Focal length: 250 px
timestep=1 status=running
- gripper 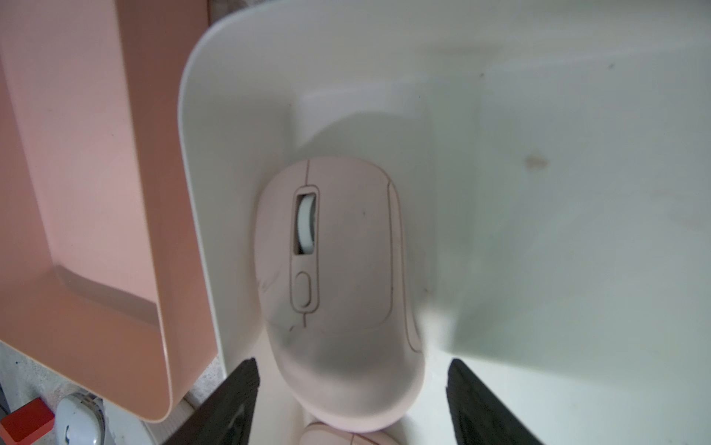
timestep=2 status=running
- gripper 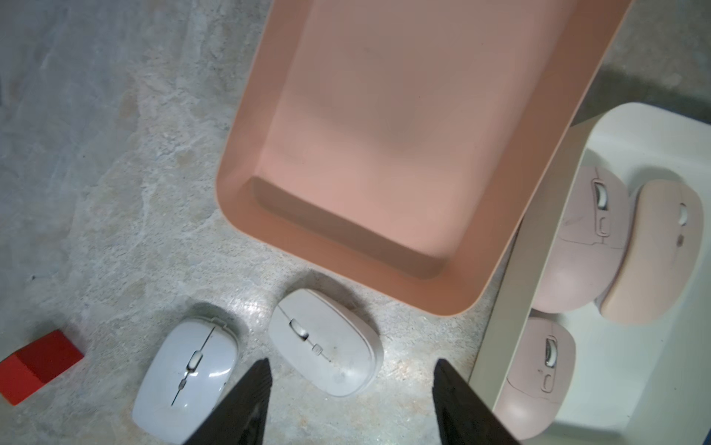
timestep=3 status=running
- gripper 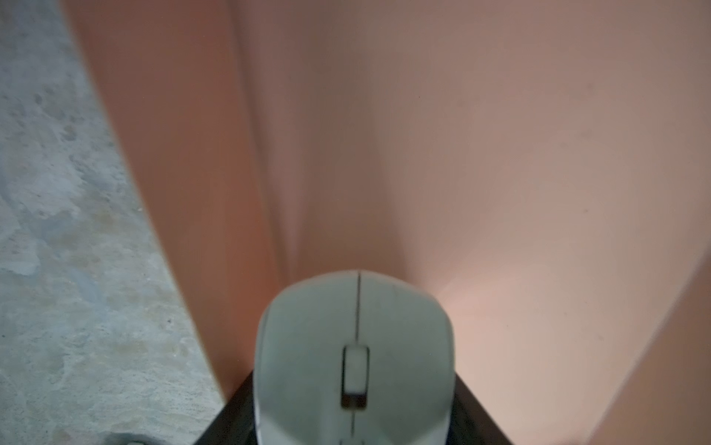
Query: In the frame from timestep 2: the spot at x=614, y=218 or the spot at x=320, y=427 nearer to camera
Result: spot at x=614, y=218
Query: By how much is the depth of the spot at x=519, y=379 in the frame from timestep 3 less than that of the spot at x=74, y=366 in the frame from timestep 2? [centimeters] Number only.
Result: 8.3
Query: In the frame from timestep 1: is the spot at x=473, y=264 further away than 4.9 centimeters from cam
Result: Yes.
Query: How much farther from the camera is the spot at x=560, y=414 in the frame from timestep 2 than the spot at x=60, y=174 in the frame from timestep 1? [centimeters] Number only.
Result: 6.7
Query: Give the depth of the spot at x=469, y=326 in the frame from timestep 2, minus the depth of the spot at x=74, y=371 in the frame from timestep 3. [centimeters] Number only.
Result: 6.0
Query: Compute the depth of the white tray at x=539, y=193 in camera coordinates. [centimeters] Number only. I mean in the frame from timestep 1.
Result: 8.2
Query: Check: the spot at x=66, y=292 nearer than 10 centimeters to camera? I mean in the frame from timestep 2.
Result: No.
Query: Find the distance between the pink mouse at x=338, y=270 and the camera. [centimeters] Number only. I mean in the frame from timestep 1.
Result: 8.1
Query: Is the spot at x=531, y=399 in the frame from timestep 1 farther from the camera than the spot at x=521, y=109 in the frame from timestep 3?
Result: Yes.
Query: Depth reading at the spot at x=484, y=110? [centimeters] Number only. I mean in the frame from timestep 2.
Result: 18.6
